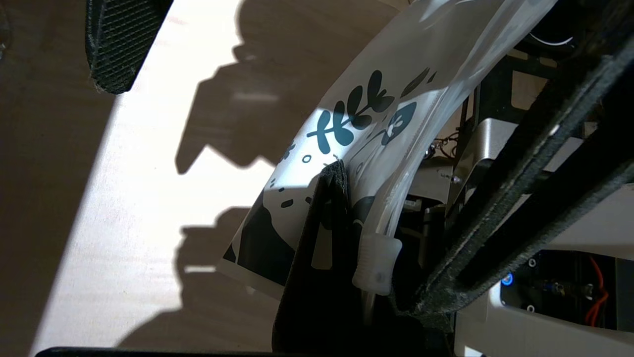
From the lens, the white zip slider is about 7.4 centimeters away.
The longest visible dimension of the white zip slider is 1.4 centimeters.
